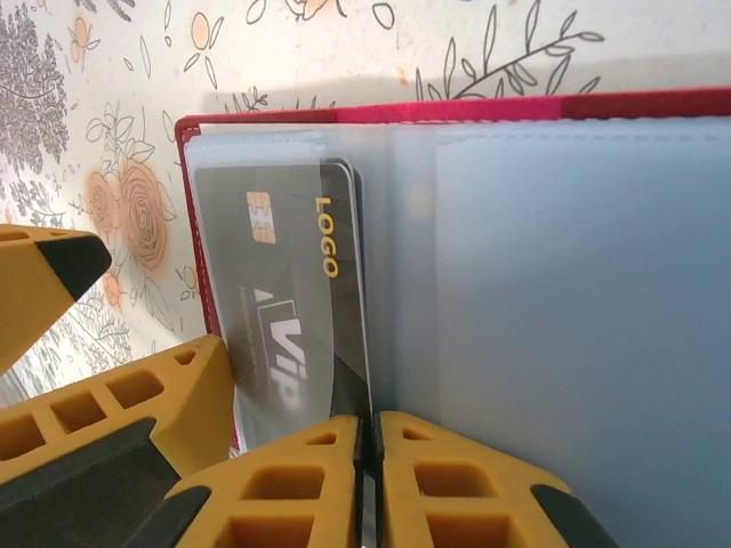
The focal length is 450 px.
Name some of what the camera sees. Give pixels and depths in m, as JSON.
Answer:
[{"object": "dark credit card", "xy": [284, 284], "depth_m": 0.101}, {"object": "card holder", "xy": [274, 114], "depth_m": 0.107}]

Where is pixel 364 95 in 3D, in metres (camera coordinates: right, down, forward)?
(0.000, -0.036, 0.090)

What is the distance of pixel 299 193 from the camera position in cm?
9.1

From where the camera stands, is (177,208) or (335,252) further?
(177,208)

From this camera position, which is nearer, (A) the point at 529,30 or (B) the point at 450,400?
(A) the point at 529,30

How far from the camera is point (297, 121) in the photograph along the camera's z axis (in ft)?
0.333

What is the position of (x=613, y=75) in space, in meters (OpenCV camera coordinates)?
(0.034, -0.027, 0.061)

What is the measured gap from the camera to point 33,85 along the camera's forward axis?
0.744ft

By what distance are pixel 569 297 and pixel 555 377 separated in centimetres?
1.4

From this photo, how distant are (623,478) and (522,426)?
0.016 meters

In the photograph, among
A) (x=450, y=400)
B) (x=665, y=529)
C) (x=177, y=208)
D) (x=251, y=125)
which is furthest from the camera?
(x=177, y=208)

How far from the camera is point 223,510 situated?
5.8 centimetres

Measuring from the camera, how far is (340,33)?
0.091 m

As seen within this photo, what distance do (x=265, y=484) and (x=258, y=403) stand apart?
0.176ft

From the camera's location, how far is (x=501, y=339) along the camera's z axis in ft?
0.252

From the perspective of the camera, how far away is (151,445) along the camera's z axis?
8.9 cm

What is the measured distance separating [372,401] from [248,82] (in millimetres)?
84

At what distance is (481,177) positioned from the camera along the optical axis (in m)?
0.072
